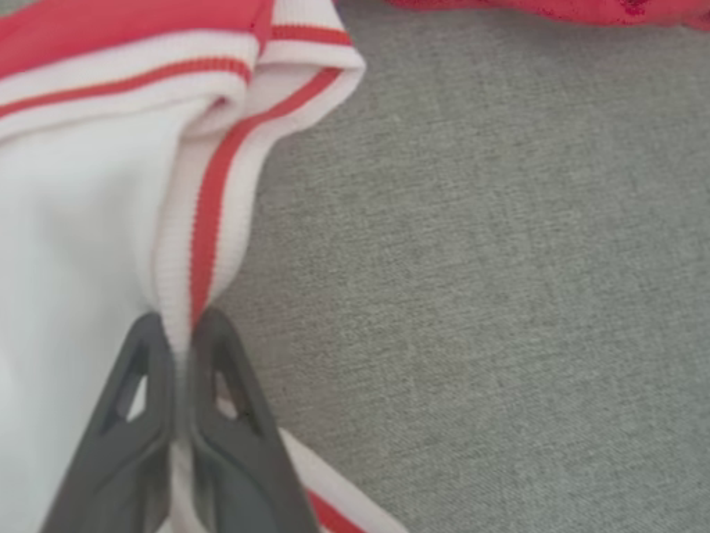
Do you think the spot at 198,36 or the spot at 566,343 is closer to the camera? Answer: the spot at 198,36
I want to know how far the spot at 405,195 is from the camera. Answer: 0.189m
From this vantage point, how far off is the spot at 663,131? Answer: 0.221m
How long would a straight line from the spot at 333,176 to the spot at 566,343 be? Answer: 0.074m
Give the depth of the spot at 444,532 relative to the camera. Answer: 0.169m
I'd like the distance from the camera to the spot at 472,440. Answer: 0.177m
